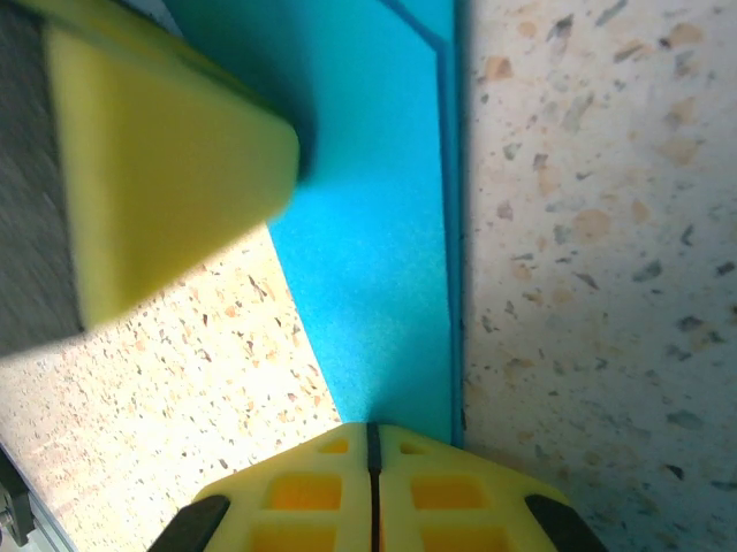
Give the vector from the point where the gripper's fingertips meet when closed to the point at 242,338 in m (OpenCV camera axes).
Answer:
(-0.033, -0.020, 0.020)

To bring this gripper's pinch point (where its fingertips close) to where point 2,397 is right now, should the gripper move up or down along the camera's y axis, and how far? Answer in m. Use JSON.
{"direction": "down", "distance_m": 0.040}

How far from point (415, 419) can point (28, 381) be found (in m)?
0.251

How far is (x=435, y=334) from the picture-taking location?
0.247 feet

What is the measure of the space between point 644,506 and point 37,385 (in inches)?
10.73

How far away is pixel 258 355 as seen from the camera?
0.111 m

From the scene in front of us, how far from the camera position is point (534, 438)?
2.86 inches

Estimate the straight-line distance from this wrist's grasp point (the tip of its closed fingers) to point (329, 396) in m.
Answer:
0.015

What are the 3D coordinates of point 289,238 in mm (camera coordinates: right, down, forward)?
(-16, -8, 89)

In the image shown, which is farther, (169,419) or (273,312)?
(169,419)

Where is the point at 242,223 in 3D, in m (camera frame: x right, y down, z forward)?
(-0.020, -0.009, 0.071)

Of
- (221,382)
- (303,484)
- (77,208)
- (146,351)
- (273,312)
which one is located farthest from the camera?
(146,351)

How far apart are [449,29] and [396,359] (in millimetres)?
53

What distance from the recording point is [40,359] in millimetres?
217

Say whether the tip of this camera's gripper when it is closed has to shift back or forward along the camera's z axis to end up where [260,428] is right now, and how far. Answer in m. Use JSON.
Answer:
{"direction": "forward", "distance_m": 0.026}

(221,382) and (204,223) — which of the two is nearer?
(204,223)

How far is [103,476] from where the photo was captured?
0.210m

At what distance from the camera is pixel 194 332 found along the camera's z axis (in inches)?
4.95

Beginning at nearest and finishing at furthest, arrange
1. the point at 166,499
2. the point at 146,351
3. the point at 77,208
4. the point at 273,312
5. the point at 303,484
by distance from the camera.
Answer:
the point at 77,208
the point at 303,484
the point at 273,312
the point at 146,351
the point at 166,499

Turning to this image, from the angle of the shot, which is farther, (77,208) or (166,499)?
(166,499)

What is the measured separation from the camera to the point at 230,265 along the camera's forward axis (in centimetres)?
10.7

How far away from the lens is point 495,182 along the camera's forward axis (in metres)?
0.065

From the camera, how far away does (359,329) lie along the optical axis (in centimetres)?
8.4

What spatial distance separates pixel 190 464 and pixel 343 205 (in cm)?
11.8

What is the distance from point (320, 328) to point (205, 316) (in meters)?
0.045

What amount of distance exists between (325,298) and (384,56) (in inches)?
1.72

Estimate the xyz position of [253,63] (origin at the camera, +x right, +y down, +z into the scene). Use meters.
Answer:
(-0.021, -0.039, 0.081)
